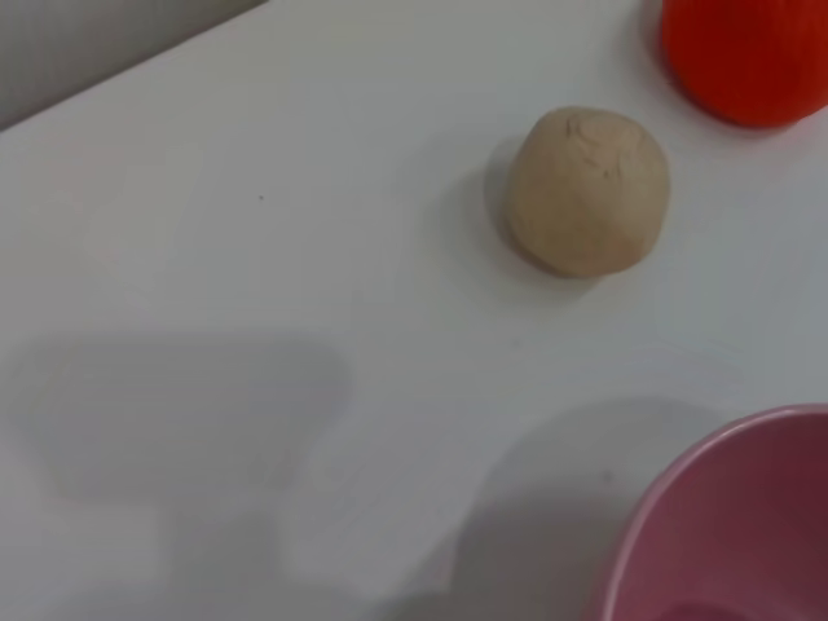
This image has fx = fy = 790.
- How wide should I open the fingers to get around the ball (inches)?
- 2.2 inches.
